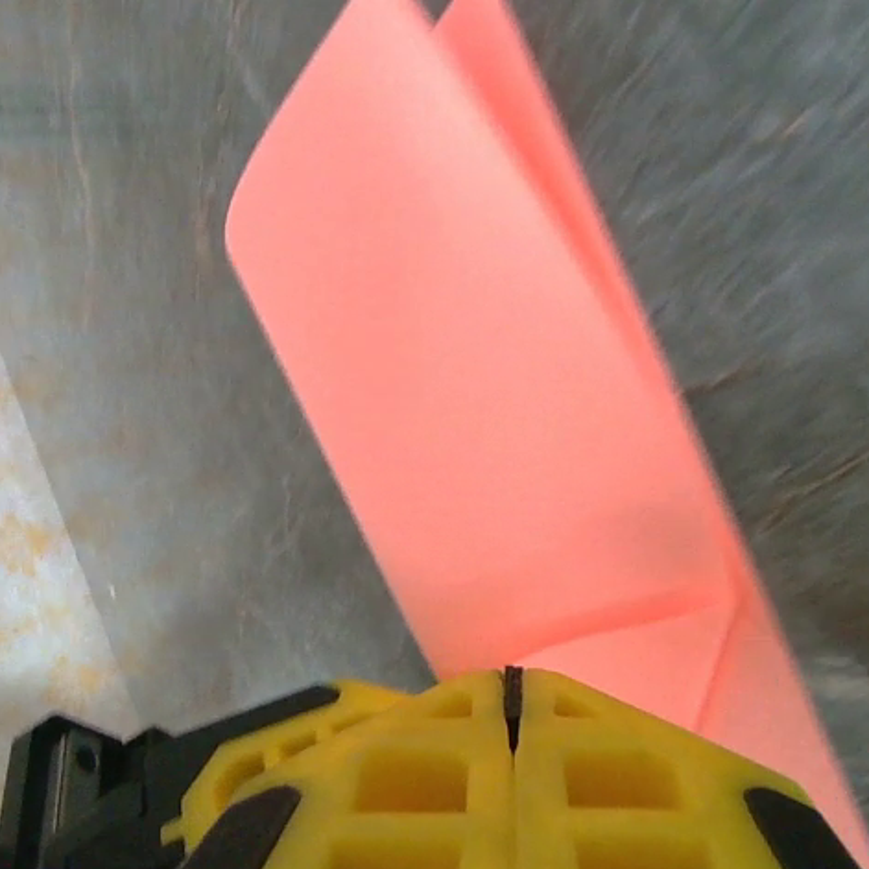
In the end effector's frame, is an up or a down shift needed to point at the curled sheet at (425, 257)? up
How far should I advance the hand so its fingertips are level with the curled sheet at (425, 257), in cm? 6.0 centimetres
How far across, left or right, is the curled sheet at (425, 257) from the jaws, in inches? 0.7 inches left
